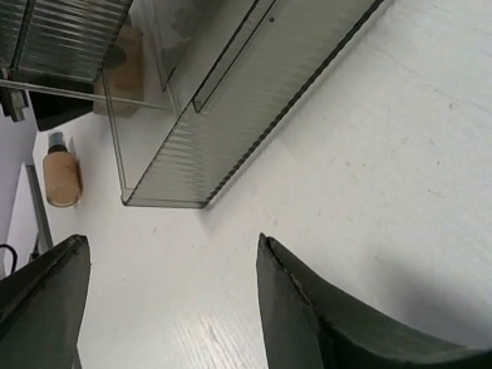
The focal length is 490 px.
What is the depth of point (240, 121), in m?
0.228
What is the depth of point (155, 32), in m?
0.375
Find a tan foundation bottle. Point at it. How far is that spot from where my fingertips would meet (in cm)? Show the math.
Where the fingertips would meet: at (172, 246), depth ≈ 14.9 cm
Tan foundation bottle: at (60, 166), depth ≈ 52.8 cm
Forward = object depth - fingertip depth = 52.8 - 14.9 = 37.9 cm
Right of the fingertips ≈ -13.6 cm
Down from the fingertips ≈ -4.4 cm
Total distance = √(forward² + right² + down²) = √(37.9² + (-13.6)² + (-4.4)²) = 40.5 cm
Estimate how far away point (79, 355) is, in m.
0.492
